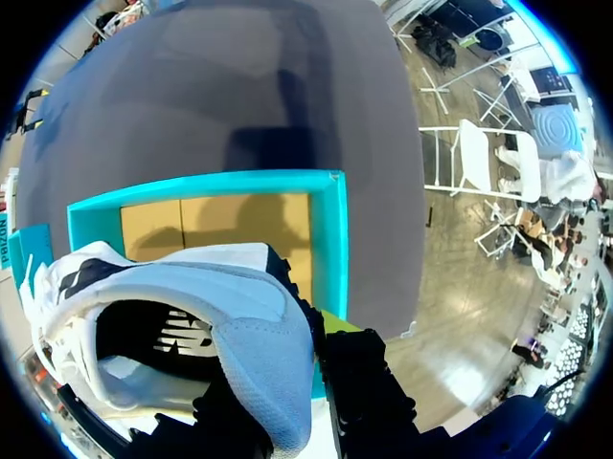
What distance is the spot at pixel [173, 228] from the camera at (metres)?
0.283
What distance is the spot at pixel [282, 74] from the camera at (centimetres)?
28.1
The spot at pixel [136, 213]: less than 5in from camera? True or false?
false
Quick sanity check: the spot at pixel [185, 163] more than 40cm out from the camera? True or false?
false
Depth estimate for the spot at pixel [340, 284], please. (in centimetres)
19.5
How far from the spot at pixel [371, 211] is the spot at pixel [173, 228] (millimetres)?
337
